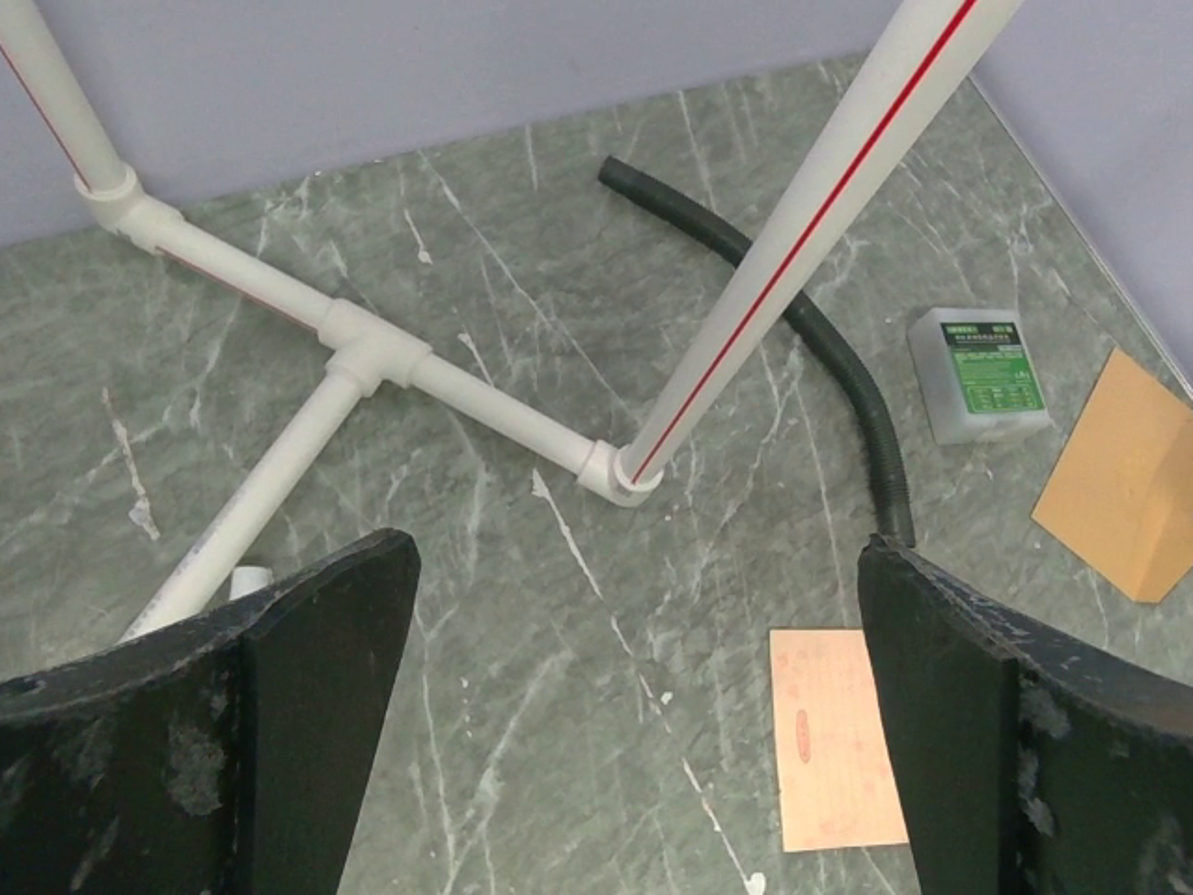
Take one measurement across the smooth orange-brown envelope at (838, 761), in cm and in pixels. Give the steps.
True size ~ 13.8 cm
Edge pixels: (831, 631), (844, 845)
Size in pixels = sqrt((844 - 831)**2 + (845 - 631)**2) = 214 px
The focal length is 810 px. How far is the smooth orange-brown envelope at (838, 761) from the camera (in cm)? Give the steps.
Distance = focal length * true size / size in pixels = 810 * 13.8 / 214 = 52.2 cm
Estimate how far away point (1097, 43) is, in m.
0.771
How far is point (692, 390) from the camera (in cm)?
38.8
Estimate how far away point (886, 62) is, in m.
0.216
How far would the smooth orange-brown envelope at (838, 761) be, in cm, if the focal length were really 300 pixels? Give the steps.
Distance = focal length * true size / size in pixels = 300 * 13.8 / 214 = 19.3 cm
